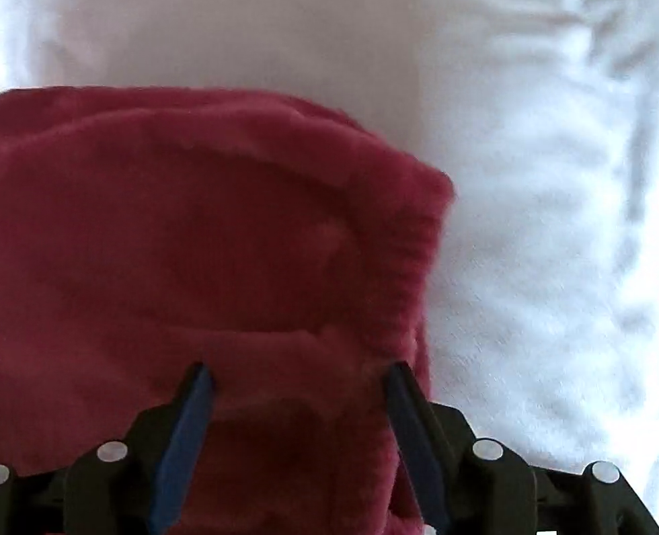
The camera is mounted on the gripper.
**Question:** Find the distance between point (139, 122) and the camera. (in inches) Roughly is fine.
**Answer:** ~6 in

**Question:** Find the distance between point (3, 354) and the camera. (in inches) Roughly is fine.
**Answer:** ~6 in

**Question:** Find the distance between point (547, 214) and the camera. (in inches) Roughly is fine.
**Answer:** ~7 in

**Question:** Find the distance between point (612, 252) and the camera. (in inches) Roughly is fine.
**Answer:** ~7 in

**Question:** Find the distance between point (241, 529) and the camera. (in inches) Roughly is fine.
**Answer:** ~5 in

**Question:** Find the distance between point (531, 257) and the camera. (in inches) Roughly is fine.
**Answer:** ~7 in

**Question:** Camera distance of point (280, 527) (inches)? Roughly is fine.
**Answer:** ~5 in

